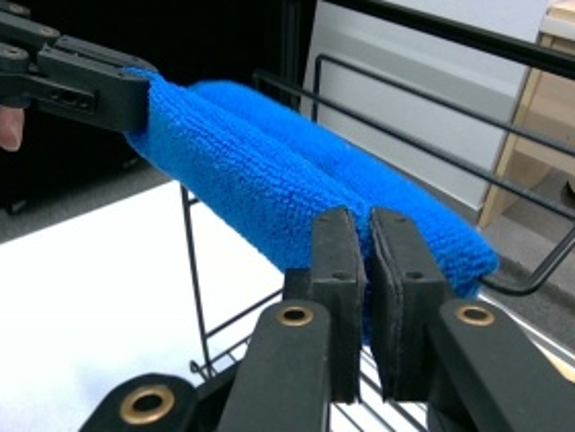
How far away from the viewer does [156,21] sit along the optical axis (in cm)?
137.4

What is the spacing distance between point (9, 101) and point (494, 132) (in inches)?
55.13

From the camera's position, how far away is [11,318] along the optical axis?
440 mm

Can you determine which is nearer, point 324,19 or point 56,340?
point 56,340

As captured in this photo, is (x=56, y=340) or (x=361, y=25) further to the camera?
(x=361, y=25)

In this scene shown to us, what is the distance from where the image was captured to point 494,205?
4.895 ft

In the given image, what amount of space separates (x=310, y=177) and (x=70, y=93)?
0.110 m

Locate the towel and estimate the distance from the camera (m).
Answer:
[277,162], 0.131 m

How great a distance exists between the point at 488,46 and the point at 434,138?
561 mm

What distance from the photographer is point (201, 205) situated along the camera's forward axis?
59.1cm

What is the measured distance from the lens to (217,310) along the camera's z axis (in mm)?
453

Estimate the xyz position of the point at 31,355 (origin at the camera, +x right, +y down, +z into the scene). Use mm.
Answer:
(-225, 123, 409)

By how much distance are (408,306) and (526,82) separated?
1388 millimetres

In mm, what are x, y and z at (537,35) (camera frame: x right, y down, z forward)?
(667, -482, 1133)

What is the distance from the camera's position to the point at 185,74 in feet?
5.026

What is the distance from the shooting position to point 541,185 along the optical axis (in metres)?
1.751

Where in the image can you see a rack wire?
(195, 267)

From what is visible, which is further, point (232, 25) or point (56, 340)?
point (232, 25)

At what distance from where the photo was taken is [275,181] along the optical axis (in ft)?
0.407
